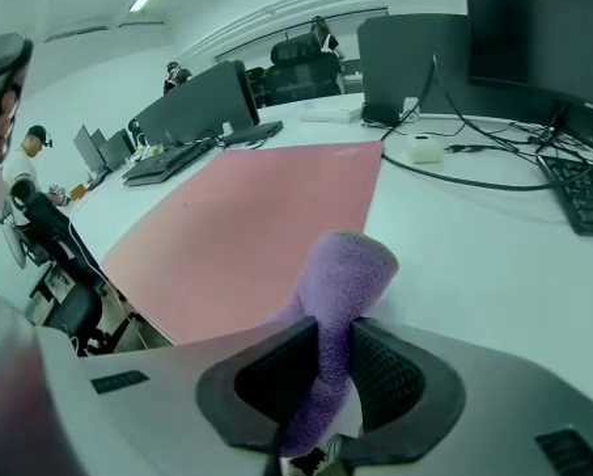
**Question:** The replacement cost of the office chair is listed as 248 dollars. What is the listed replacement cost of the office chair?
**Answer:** The listed replacement cost of the office chair is 248 dollars.

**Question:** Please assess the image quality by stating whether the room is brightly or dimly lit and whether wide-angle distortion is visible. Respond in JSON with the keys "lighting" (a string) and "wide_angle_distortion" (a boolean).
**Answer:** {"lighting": "bright", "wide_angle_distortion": true}

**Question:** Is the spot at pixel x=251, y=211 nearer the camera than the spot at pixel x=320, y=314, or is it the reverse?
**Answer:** the spot at pixel x=320, y=314

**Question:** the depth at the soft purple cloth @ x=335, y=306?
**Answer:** 10.1 cm

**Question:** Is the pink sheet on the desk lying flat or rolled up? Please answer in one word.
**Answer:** Flat

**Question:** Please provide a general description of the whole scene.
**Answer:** A gripper holds a piece of purple fabric above a white desk on which a pink sheet has been placed. Computer monitors, keyboards and black cables occupy other parts of the desk. People and office chairs are visible in the background of the room.

